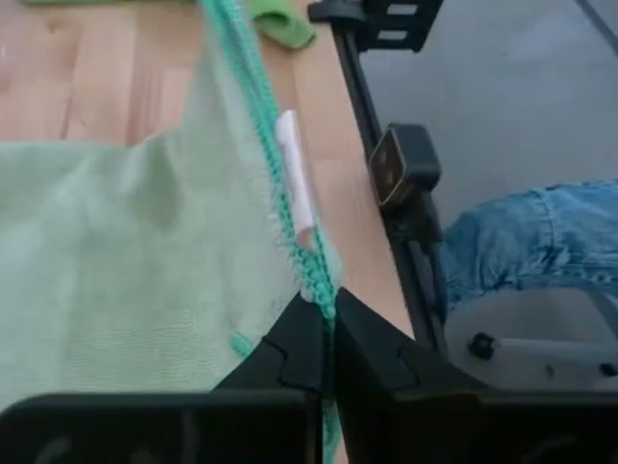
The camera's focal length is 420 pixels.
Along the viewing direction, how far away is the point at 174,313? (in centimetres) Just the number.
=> 24.8
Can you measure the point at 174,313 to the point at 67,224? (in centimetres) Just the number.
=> 9.6
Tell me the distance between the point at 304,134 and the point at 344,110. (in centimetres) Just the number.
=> 4.7
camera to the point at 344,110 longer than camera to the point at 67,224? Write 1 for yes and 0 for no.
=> 1
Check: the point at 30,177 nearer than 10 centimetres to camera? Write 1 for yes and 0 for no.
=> 0
